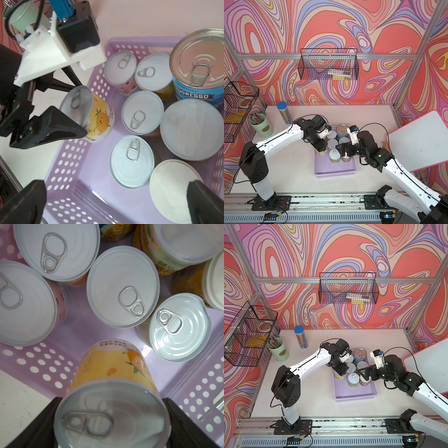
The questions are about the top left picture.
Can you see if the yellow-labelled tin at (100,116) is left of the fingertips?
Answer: Yes.
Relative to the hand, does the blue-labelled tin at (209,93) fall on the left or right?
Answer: From the hand's current position, the blue-labelled tin at (209,93) is to the right.
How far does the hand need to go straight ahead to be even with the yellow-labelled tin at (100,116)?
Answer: Only counting the approach direction, the yellow-labelled tin at (100,116) is forward of the fingertip plane by 14.3 centimetres.
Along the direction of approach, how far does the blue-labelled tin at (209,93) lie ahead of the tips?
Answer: The forward distance from the fingertips along the approach axis to the blue-labelled tin at (209,93) is 11.0 centimetres.
